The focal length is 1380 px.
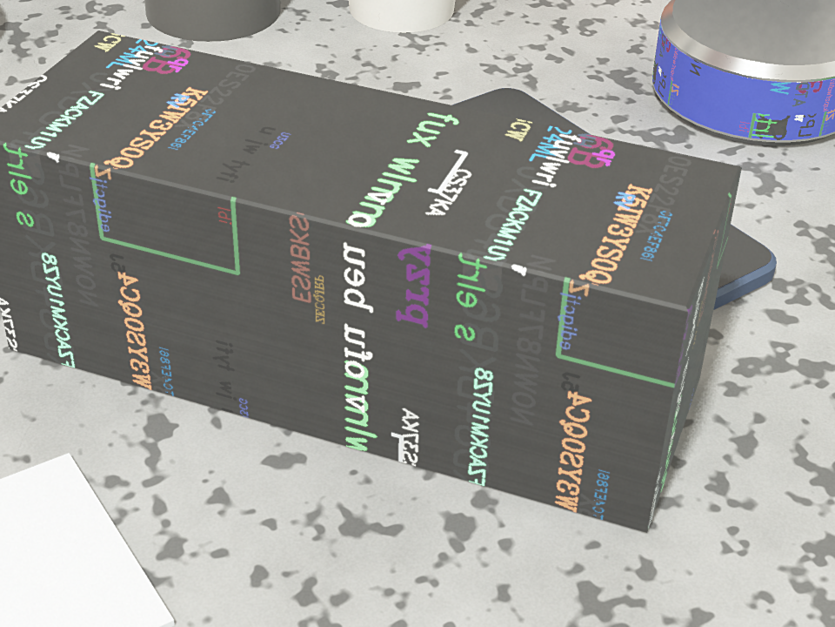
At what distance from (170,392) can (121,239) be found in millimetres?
54

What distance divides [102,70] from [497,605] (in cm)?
19.6

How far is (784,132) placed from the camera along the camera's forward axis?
1.738ft

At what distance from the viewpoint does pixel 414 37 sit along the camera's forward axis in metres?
0.603

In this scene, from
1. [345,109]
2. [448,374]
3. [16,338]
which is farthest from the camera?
[16,338]

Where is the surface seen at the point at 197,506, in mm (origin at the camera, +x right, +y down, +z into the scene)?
(-61, 53, 380)

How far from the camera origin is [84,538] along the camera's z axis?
0.367 metres

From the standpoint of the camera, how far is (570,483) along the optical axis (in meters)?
0.375

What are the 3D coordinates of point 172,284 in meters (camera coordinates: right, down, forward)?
(-0.069, -0.008, 0.386)

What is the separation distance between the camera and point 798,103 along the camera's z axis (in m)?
0.522

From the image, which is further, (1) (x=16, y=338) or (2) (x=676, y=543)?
(1) (x=16, y=338)

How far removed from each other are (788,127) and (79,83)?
0.271m

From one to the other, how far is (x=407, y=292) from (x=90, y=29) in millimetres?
306

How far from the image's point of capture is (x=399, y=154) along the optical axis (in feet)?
1.242

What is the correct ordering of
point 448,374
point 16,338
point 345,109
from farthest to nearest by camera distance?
point 16,338, point 345,109, point 448,374

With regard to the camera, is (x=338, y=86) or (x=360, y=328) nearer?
(x=360, y=328)

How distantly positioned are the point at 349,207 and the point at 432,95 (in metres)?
0.216

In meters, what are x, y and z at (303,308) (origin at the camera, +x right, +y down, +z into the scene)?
(-0.031, -0.001, 0.373)

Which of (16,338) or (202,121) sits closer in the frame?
(202,121)

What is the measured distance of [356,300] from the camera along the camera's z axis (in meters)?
0.364

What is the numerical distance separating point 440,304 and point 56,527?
0.120 meters

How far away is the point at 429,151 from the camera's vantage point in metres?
0.380

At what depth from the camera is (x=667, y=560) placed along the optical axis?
368mm
